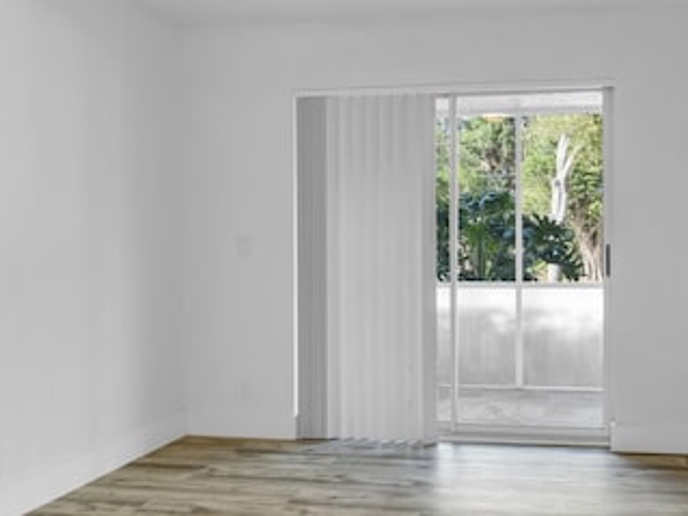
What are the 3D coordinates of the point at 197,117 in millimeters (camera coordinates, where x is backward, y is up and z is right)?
(-4797, 839, -850)

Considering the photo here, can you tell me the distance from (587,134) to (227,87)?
2.80 m

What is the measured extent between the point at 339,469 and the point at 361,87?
2126mm

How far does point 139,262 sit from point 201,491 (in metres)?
1.31

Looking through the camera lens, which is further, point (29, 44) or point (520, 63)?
point (520, 63)

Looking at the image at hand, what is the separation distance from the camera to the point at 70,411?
3837 mm

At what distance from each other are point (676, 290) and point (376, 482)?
1.88 meters

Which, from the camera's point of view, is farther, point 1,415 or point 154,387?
point 154,387

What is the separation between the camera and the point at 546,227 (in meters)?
5.89

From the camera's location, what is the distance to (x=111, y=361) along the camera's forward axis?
414 centimetres

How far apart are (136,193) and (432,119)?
5.44 feet

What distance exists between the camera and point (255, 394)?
470 centimetres

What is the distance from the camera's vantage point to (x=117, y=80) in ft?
13.7

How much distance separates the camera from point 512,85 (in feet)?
13.9

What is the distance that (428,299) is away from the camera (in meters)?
4.47

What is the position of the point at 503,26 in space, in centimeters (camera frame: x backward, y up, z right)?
(-424, 130, 90)

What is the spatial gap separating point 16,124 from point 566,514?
282 cm

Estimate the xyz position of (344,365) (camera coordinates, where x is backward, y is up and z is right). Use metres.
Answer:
(-4.63, -0.63, 0.01)

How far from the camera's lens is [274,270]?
467 centimetres

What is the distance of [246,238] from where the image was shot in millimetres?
4707

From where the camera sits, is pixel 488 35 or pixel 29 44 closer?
pixel 29 44
